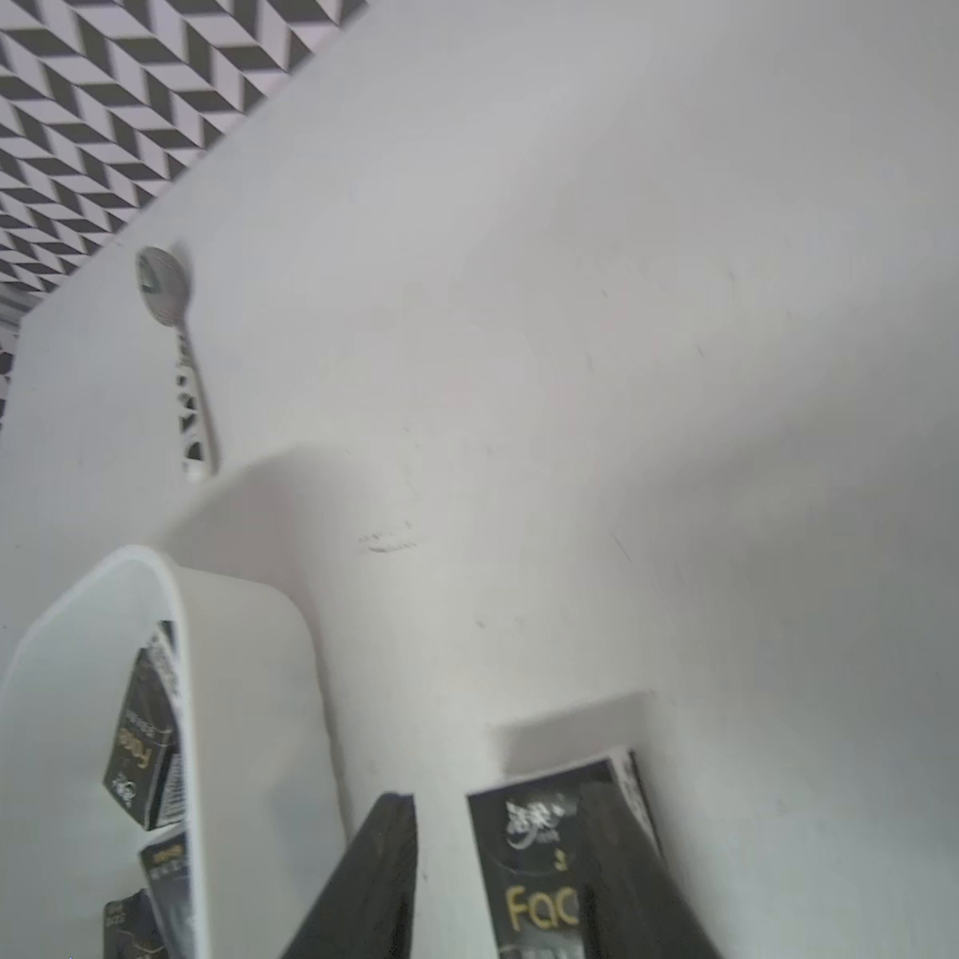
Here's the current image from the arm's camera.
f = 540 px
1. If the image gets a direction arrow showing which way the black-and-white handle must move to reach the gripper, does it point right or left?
right
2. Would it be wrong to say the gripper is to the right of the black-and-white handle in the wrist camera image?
no
